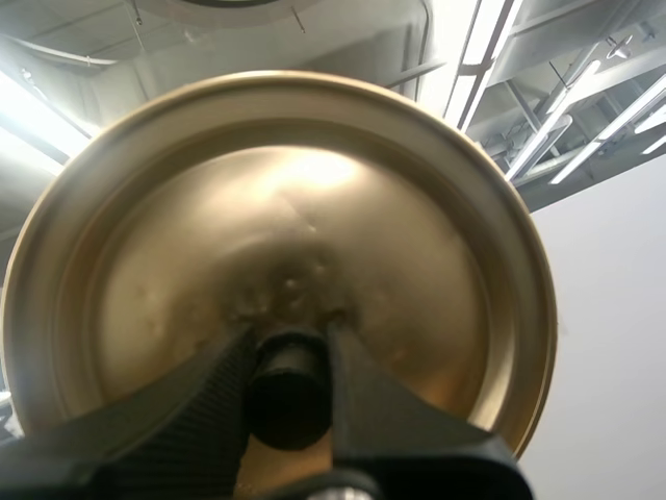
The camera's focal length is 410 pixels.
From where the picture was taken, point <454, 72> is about two hundred seven centimetres away.
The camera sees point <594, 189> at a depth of forty-five centimetres.
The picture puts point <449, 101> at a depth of two hundred twenty-two centimetres.
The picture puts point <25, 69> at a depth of one hundred seventy centimetres.
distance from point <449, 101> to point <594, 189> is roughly one hundred ninety-four centimetres
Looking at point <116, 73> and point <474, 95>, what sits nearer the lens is point <116, 73>.
